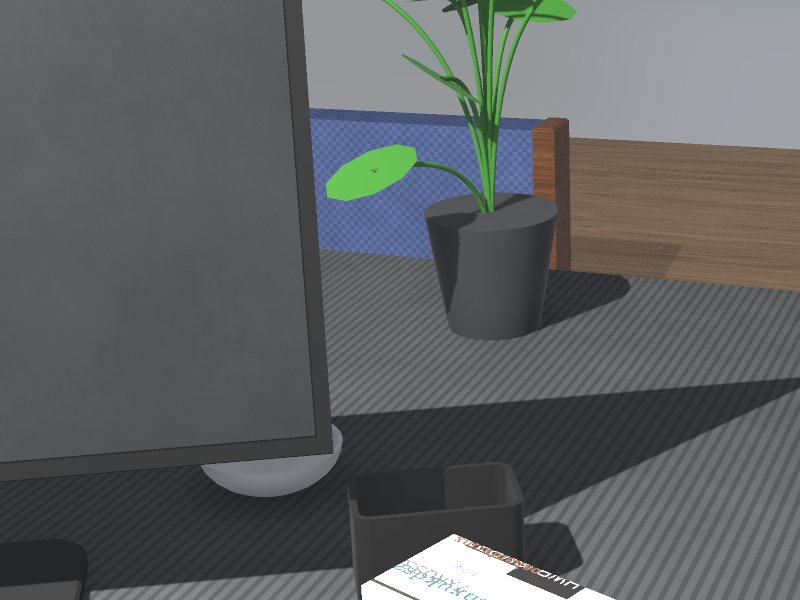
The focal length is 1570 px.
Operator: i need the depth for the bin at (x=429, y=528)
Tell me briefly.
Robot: The bin at (x=429, y=528) is at a depth of 0.836m.
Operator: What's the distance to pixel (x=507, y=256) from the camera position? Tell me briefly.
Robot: The range from the camera to pixel (x=507, y=256) is 1.182m.
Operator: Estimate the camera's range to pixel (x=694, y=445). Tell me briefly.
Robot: Measured from the camera, pixel (x=694, y=445) is 1.022m away.
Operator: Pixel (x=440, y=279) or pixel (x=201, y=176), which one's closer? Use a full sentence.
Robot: Comparing pixel (x=201, y=176) and pixel (x=440, y=279), the smaller distance from the camera belongs to pixel (x=201, y=176).
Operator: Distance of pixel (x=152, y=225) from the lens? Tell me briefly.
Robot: The camera depth at pixel (x=152, y=225) is 0.775m.
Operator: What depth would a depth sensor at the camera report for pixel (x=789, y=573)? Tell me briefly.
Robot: The distance from the camera to pixel (x=789, y=573) is 0.863m.
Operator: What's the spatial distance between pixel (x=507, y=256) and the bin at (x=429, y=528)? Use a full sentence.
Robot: The straight-line distance between pixel (x=507, y=256) and the bin at (x=429, y=528) is 0.385m.
